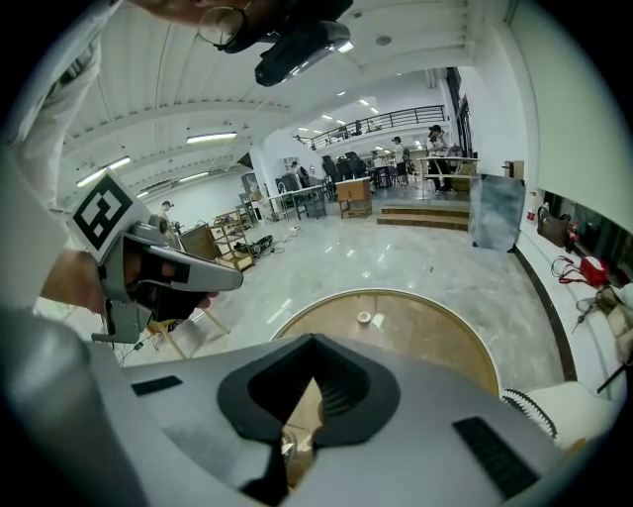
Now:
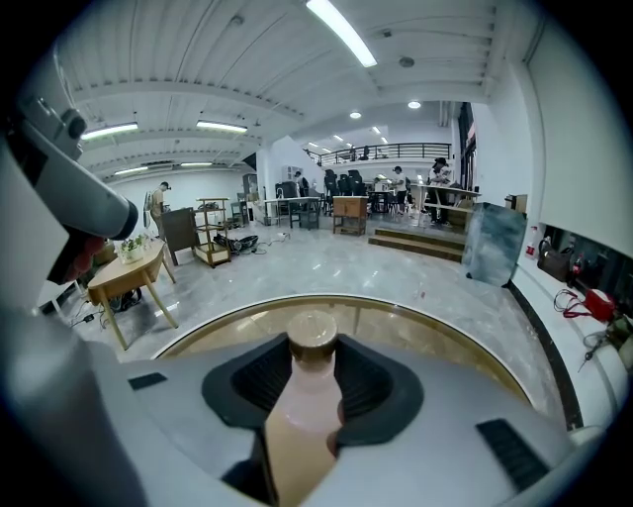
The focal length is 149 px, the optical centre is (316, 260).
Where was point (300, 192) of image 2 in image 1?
[301, 182]
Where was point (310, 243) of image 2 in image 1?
[322, 233]
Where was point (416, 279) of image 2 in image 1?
[425, 255]
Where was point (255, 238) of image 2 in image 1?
[270, 238]
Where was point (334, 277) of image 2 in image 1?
[351, 265]
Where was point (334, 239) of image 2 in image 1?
[344, 224]
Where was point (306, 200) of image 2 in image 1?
[309, 190]
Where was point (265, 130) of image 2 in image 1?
[254, 129]
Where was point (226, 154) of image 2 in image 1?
[220, 161]
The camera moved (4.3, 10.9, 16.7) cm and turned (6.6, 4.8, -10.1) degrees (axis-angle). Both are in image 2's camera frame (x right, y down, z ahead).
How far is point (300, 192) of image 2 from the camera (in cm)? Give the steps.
Same point in image 1: (301, 182)
Lens distortion: small
Without the rotation = (301, 182) rotated by (-6.6, -4.8, 10.1) degrees = (301, 200)
Disparity in y = 200 - 192 = 8 px, too small to triangulate
Depth ≈ 429.4 cm
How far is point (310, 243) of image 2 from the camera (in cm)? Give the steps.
Same point in image 1: (322, 233)
Lens distortion: small
Without the rotation = (322, 233) rotated by (-6.6, -4.8, 10.1) degrees = (313, 251)
Disparity in y = 251 - 243 = 8 px, too small to triangulate
Depth ≈ 237.2 cm
